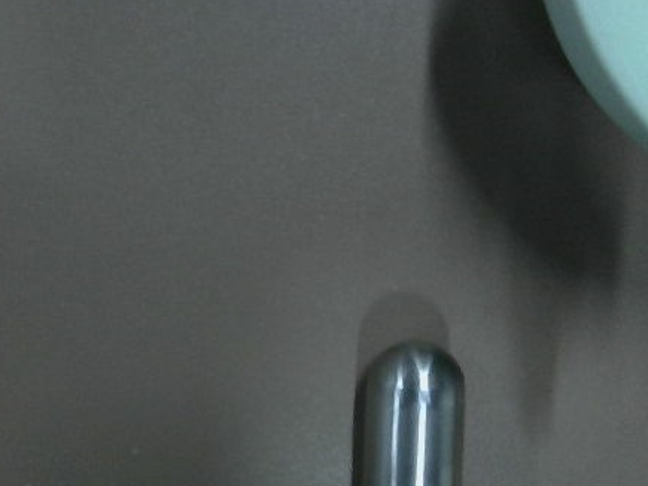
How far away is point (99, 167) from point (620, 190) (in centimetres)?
13.5

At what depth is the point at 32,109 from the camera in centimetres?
17.1

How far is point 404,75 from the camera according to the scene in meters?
0.173

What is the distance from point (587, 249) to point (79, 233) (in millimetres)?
132

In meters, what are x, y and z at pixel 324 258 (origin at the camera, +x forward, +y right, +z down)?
(0.179, 0.000, 0.004)

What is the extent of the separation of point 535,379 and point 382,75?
91 mm

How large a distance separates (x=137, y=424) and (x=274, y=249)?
5.8 cm

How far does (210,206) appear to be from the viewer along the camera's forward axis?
0.577 ft

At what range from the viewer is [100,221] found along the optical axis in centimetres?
17.5

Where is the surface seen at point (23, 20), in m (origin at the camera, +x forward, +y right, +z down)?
(0.168, -0.072, -0.053)

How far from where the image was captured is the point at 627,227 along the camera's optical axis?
18.2 cm

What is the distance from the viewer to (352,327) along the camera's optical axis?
0.181 meters

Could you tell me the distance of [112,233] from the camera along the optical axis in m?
0.176

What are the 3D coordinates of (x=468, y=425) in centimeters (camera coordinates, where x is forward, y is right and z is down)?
(18.7, 3.9, 5.0)

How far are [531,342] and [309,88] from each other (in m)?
0.090

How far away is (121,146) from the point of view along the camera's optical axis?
6.81 inches

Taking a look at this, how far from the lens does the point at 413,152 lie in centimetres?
17.6

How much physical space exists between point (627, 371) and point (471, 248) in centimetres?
5.7
